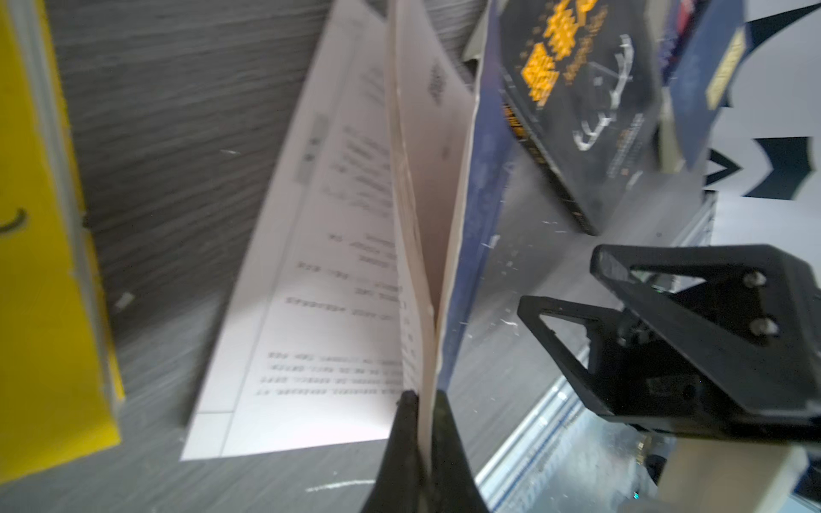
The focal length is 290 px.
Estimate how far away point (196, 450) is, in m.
0.12
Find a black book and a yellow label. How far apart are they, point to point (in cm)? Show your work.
Black book: at (583, 84), depth: about 20.8 cm
Yellow label: at (716, 88), depth: about 34.4 cm
Gap across the image: about 24.7 cm
Depth gap = 34.4 - 20.8 = 13.6 cm
Total distance = sqrt(gap across the image^2 + depth gap^2) = sqrt(24.7^2 + 13.6^2) = 28.2 cm
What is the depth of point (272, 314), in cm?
13.1
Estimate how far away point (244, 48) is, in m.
0.11
